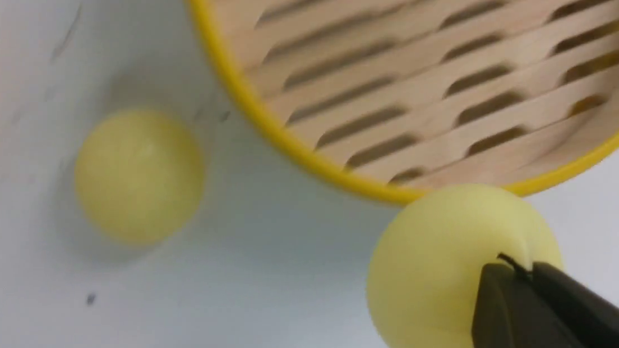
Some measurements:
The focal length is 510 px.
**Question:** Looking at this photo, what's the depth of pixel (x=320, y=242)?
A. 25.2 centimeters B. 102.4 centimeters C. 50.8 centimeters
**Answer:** A.

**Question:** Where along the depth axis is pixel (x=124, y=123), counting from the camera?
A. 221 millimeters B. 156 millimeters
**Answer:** A.

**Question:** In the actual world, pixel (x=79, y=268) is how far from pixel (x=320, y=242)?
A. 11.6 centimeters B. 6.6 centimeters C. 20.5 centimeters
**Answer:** A.

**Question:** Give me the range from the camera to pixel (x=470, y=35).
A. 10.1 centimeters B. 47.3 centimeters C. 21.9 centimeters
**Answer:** C.

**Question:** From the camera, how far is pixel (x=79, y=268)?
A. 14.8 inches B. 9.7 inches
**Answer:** B.

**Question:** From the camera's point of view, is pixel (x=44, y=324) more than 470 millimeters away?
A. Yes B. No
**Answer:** B.

